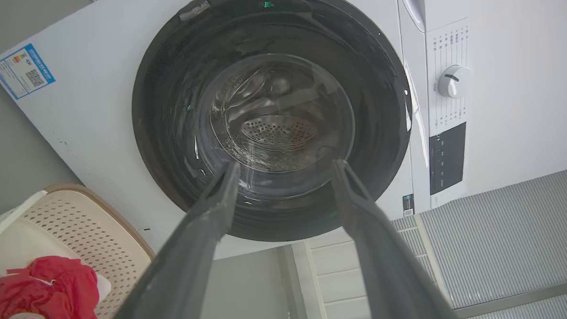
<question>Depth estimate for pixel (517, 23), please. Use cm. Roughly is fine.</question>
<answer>~38 cm</answer>
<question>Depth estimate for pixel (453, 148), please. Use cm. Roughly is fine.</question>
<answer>~48 cm</answer>
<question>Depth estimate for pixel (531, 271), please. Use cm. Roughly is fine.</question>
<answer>~135 cm</answer>
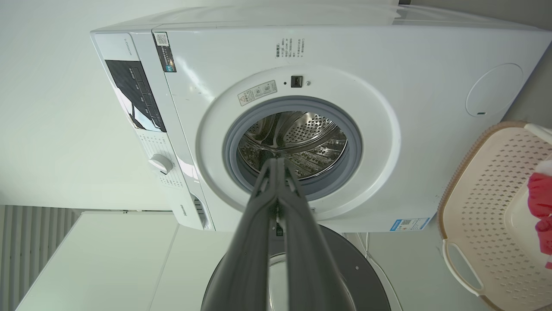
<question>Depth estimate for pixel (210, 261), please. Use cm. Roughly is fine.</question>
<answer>~112 cm</answer>
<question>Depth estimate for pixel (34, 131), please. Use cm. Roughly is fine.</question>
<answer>~100 cm</answer>
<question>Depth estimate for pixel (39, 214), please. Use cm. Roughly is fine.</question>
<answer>~133 cm</answer>
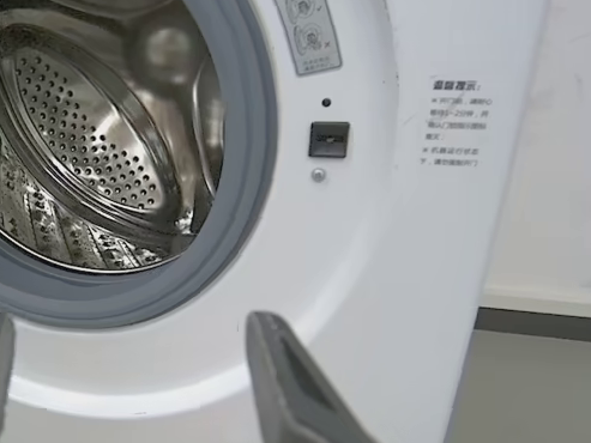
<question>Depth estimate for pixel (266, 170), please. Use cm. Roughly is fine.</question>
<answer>~41 cm</answer>
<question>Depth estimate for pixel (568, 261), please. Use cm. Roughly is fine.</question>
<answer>~103 cm</answer>
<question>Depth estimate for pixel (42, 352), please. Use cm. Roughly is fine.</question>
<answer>~48 cm</answer>
